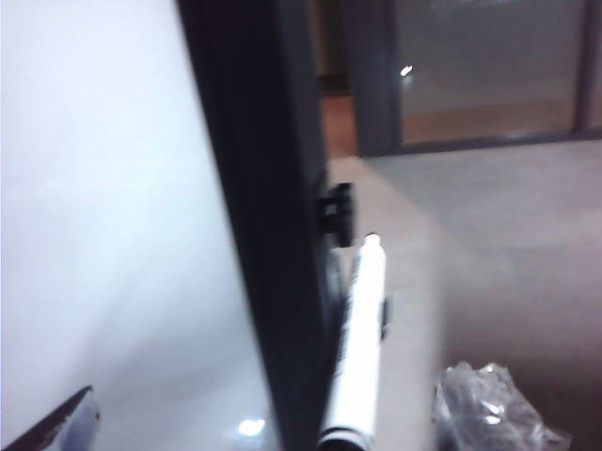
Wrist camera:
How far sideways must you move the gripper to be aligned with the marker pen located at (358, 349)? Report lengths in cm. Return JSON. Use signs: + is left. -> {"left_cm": -2.8}
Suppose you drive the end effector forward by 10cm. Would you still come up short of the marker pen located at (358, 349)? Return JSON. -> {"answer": false}
